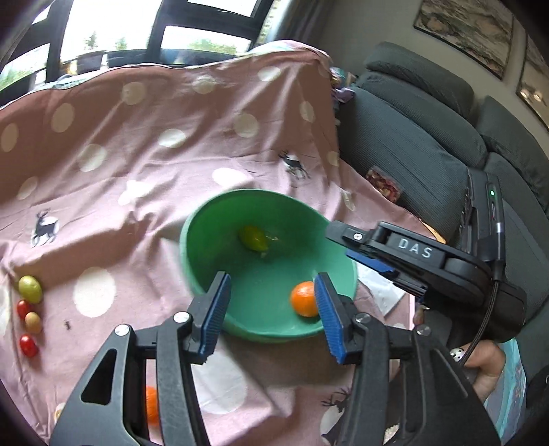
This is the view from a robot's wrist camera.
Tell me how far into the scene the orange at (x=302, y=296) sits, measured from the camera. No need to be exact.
0.24 meters
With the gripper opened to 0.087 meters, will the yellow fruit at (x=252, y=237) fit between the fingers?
yes
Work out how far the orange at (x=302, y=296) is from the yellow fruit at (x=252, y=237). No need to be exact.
0.11 meters
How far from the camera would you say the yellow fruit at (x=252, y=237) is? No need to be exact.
0.30 meters
